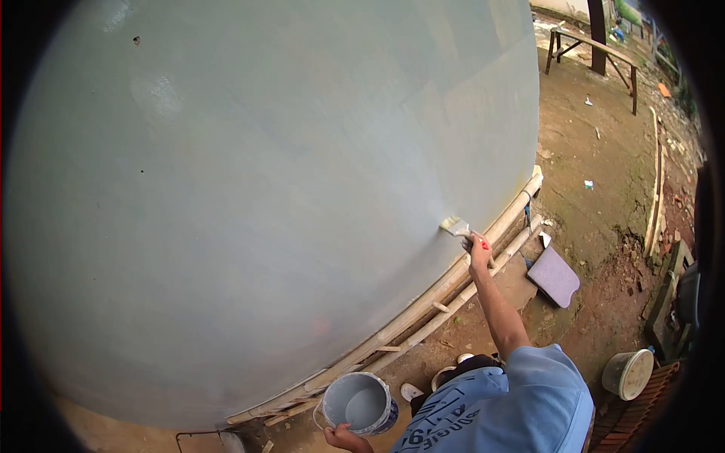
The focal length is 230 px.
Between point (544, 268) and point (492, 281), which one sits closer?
point (492, 281)

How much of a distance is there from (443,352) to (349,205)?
4.423ft

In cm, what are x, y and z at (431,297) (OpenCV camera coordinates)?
(35.0, 38.2, 106.8)

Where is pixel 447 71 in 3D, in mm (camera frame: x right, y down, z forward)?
(190, -323, 405)

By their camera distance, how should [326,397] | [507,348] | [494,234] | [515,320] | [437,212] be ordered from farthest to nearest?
[494,234] → [437,212] → [326,397] → [515,320] → [507,348]

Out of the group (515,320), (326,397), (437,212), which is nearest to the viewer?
(515,320)

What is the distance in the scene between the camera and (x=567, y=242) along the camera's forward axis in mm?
1203

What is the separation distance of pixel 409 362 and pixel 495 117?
1505mm

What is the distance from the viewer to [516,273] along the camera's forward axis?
1.234 metres

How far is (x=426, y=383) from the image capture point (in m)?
1.240

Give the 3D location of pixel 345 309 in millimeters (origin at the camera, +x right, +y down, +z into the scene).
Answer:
(-58, 341, 840)

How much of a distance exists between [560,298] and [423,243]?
1115 mm

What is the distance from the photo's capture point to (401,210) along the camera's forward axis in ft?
2.023

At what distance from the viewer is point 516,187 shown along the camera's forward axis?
101.9 cm

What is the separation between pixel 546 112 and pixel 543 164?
0.731 m

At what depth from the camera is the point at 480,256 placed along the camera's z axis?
601mm

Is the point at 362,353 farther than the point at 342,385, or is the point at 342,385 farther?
the point at 362,353

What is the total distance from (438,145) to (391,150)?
0.489 ft

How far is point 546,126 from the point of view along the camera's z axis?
162.5 centimetres

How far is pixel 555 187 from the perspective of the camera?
1397 mm

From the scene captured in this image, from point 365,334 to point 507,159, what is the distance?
3.538 feet

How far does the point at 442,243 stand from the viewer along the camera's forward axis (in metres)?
0.878

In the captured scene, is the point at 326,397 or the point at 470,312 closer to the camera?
the point at 326,397
